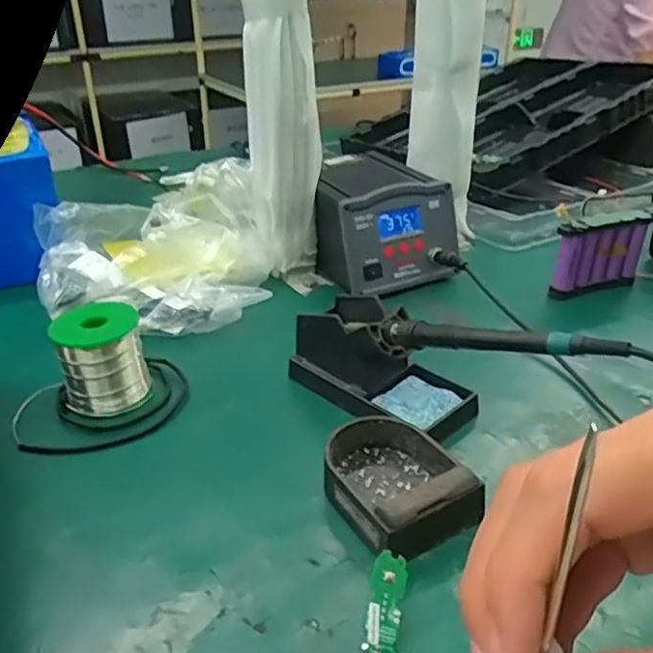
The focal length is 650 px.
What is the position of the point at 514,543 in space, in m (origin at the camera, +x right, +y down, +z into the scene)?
(0.043, 0.049, 0.147)

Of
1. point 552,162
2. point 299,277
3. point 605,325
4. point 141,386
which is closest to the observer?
point 141,386

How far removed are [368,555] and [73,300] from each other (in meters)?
0.402

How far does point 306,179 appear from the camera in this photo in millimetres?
684

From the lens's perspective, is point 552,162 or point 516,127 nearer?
point 552,162

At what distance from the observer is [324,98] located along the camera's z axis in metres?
2.389

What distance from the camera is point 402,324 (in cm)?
48.3

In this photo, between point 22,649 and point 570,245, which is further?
point 570,245

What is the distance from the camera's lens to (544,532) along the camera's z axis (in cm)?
14.6

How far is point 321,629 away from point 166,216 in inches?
19.46

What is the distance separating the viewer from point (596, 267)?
68.7 centimetres

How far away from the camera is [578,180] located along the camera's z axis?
3.272 ft

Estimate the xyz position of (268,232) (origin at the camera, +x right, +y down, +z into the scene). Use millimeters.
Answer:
(-64, -103, 704)

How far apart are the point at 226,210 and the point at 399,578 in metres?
0.498

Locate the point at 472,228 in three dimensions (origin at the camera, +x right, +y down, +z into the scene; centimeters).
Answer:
(18.7, -12.6, 82.9)

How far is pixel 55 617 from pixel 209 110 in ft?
8.684

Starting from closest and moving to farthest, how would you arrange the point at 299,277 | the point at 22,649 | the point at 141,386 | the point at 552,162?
1. the point at 22,649
2. the point at 141,386
3. the point at 299,277
4. the point at 552,162

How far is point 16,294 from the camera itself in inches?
27.92

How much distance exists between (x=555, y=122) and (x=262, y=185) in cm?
55.8

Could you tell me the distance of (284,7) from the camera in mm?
599

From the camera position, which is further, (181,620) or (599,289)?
(599,289)

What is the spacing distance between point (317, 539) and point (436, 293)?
35.4 centimetres

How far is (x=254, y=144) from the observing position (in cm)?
67.0
